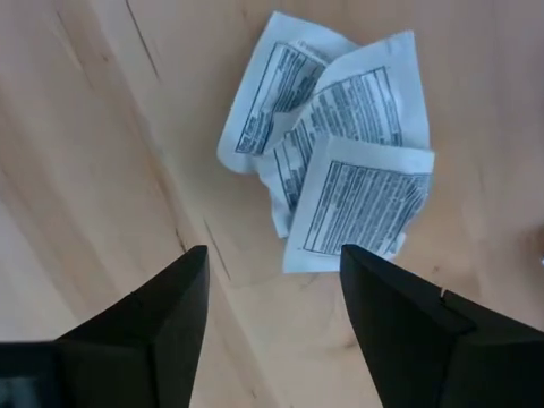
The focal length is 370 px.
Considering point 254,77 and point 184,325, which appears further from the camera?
point 254,77

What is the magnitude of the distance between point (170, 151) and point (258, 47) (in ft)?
0.15

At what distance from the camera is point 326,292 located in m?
0.14

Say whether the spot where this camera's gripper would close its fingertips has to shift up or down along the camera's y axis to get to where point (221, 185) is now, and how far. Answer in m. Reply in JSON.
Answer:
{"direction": "up", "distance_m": 0.025}

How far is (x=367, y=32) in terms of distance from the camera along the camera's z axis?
109 mm

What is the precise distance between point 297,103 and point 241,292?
2.99 inches

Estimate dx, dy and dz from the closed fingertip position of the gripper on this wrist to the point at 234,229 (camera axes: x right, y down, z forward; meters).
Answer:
(-0.018, -0.009, 0.025)

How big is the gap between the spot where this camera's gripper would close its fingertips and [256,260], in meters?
0.03

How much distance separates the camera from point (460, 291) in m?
0.14

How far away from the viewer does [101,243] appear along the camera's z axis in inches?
5.58

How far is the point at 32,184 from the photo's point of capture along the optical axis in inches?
5.33

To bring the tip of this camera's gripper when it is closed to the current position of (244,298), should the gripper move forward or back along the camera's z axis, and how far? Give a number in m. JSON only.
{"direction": "forward", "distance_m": 0.035}

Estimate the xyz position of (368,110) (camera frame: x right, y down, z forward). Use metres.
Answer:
(0.026, -0.025, 0.100)

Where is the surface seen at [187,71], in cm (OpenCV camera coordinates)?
(-2.7, -4.2, 11.7)

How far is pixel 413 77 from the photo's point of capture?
0.10 m

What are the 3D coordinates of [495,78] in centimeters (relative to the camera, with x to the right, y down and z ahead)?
(6.5, -3.6, 11.1)

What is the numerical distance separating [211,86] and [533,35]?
0.09 metres

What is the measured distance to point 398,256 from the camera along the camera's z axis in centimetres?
13.3

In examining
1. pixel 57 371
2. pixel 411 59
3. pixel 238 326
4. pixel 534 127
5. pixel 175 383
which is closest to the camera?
pixel 57 371

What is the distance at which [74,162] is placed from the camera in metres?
0.13

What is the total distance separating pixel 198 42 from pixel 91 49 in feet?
0.12

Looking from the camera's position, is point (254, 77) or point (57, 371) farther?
point (254, 77)

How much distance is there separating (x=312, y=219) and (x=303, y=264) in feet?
0.06

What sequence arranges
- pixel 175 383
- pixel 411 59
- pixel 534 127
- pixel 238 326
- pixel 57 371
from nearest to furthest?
pixel 57 371
pixel 175 383
pixel 411 59
pixel 534 127
pixel 238 326

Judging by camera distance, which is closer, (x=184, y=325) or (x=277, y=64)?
(x=184, y=325)

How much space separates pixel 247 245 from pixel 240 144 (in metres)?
0.04

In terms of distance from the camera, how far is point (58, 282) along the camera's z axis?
15.0 centimetres
